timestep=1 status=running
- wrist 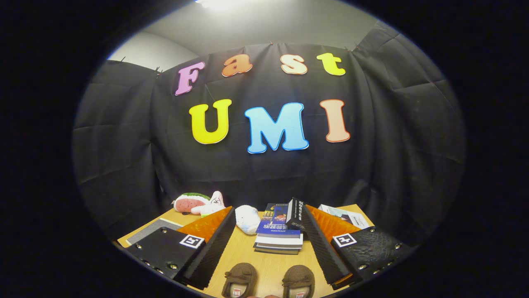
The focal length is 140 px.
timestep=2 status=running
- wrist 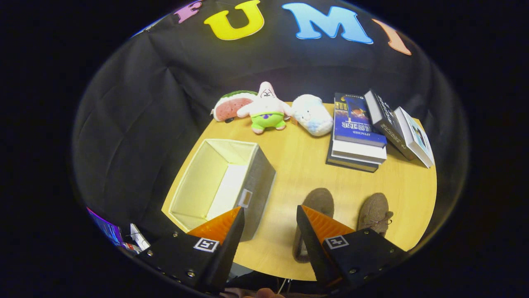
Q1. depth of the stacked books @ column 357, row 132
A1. Around 30.3 centimeters.

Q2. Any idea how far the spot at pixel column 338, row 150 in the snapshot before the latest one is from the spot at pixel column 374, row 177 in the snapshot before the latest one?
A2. Straight line: 36.7 centimeters.

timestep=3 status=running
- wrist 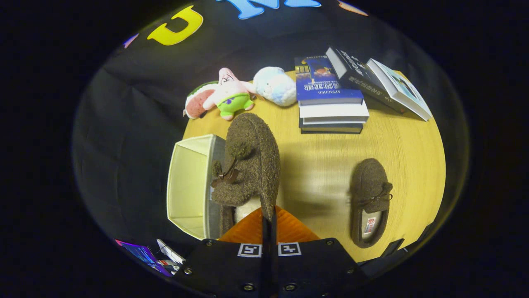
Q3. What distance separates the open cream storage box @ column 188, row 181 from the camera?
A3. 37.5 centimeters or so.

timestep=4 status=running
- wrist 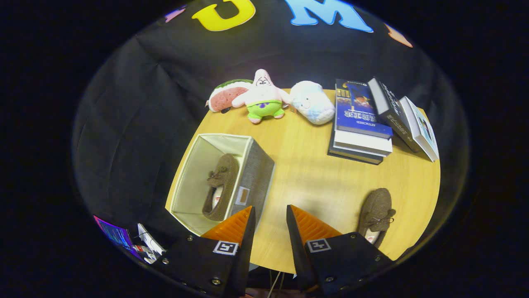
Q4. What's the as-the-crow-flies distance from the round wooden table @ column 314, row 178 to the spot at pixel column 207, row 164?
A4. ~32.1 centimeters

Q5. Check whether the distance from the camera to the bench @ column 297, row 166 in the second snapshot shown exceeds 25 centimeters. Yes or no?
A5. Yes

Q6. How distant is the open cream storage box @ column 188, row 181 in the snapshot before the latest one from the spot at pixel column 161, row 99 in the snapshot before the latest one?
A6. That's roughly 86.8 centimeters.

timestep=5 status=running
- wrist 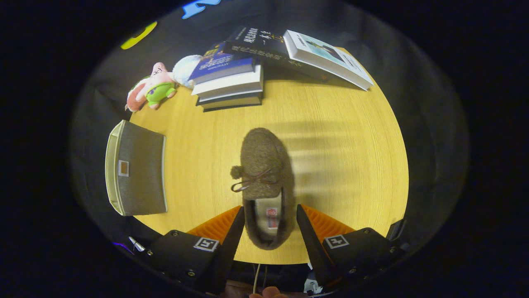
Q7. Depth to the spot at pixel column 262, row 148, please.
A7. 20.8 centimeters, roughly.

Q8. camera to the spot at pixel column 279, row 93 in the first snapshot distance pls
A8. Roughly 78.3 centimeters from the viewpoint.

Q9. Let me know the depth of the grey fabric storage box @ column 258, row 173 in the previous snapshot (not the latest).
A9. Estimated at 30.1 centimeters.

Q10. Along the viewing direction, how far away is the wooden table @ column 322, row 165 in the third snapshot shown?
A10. About 32.1 centimeters from the camera.

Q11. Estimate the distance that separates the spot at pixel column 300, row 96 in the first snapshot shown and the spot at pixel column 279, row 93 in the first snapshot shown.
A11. Around 13.1 centimeters, point to point.

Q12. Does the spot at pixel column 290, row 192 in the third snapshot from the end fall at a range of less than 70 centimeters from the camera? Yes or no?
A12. Yes

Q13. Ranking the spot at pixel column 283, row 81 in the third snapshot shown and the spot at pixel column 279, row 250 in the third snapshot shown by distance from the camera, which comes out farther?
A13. That's the spot at pixel column 283, row 81 in the third snapshot shown.

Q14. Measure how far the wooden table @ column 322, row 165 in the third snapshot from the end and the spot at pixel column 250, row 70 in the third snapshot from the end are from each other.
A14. Approximately 61.5 centimeters.

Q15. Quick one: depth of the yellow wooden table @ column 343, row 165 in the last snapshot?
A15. Roughly 24.6 centimeters from the viewpoint.

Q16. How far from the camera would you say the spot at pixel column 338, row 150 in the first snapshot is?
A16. 76.9 centimeters from the camera.

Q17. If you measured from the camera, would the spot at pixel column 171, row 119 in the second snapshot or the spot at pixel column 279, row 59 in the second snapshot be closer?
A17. The spot at pixel column 279, row 59 in the second snapshot is in front.

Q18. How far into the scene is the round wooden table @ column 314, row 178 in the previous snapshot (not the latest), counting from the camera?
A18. Somewhere near 35.3 centimeters.

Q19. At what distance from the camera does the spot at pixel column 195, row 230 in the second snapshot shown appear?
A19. Roughly 8.6 centimeters from the viewpoint.

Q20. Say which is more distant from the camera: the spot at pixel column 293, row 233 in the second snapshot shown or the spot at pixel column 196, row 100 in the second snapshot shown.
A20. That would be the spot at pixel column 196, row 100 in the second snapshot shown.

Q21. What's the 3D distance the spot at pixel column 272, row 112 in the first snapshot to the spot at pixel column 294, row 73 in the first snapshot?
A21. Roughly 38.2 centimeters.

